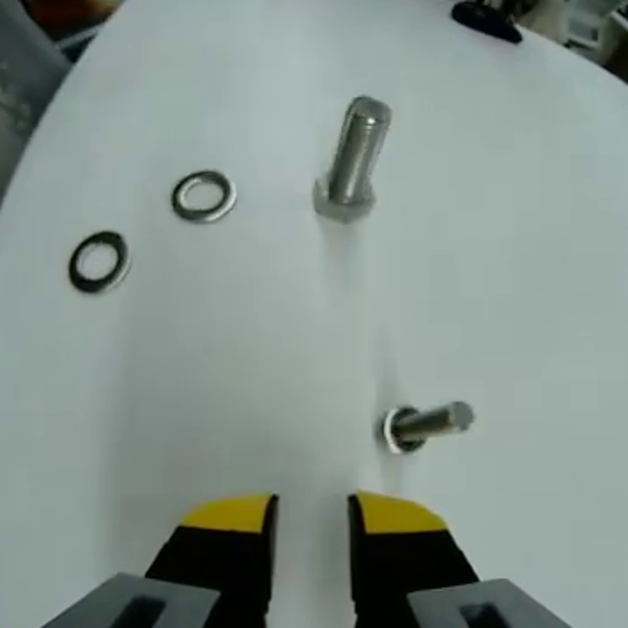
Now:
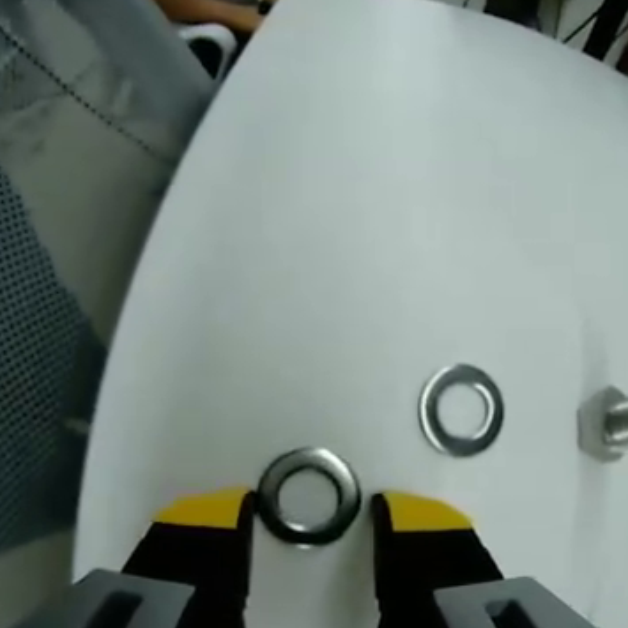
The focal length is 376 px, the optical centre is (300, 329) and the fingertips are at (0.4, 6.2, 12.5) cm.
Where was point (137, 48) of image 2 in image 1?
[27, 68]
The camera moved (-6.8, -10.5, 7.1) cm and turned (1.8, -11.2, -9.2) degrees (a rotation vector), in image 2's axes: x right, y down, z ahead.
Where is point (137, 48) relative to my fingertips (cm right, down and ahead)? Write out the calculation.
Match in image 1: (27, 68)
Lens distortion: too large to triangulate
Depth ≈ 15.1 cm
Right of the camera ≈ -9.1 cm
Down from the camera ≈ -15.7 cm
Offset = (right, down, depth) − fingertips = (-9.1, -15.7, 15.1) − (0.4, 6.2, 12.5) = (-9.5, -21.9, 2.6) cm
If I closed now, would that point be between the fingertips? no
